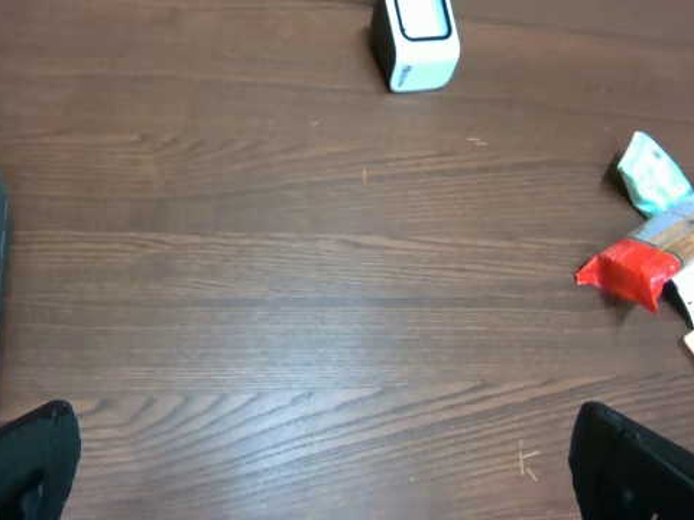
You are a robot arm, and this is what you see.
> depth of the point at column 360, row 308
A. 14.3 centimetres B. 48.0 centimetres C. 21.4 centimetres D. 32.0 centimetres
B. 48.0 centimetres
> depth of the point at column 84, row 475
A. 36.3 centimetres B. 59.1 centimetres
A. 36.3 centimetres
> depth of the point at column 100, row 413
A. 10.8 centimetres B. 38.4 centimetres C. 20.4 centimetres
B. 38.4 centimetres
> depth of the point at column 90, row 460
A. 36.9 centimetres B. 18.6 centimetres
A. 36.9 centimetres
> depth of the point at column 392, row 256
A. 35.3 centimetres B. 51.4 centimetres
B. 51.4 centimetres
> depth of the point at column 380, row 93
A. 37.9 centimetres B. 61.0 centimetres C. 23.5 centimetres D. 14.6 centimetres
B. 61.0 centimetres
